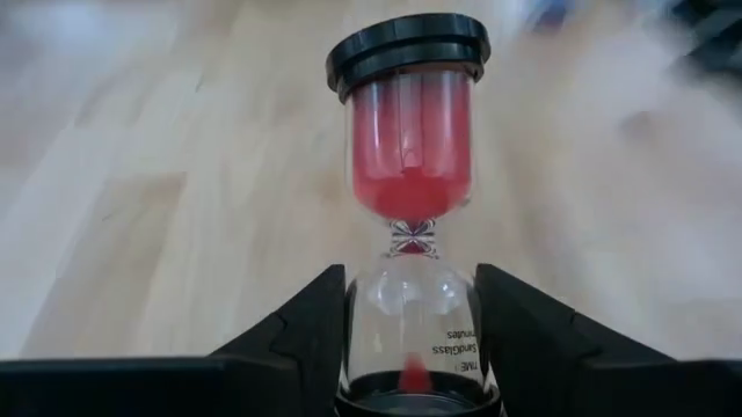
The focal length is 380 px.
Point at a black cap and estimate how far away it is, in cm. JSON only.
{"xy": [413, 39], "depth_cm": 8.6}
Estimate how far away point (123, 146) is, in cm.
22.7
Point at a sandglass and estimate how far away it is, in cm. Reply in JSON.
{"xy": [406, 65], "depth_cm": 8.7}
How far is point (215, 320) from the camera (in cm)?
16.4
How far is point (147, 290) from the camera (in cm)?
17.2
